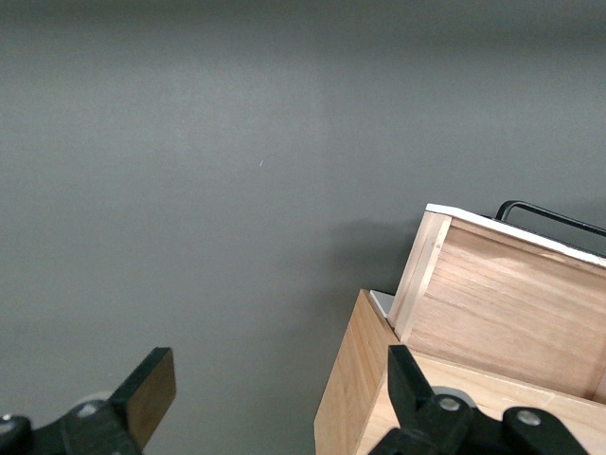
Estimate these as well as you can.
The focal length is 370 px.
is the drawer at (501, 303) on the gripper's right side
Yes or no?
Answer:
yes
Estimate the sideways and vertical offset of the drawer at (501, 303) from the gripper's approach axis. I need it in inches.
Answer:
10.2 right; 2.2 down
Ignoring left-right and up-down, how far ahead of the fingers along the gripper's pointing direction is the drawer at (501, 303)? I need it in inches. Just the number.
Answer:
11.7
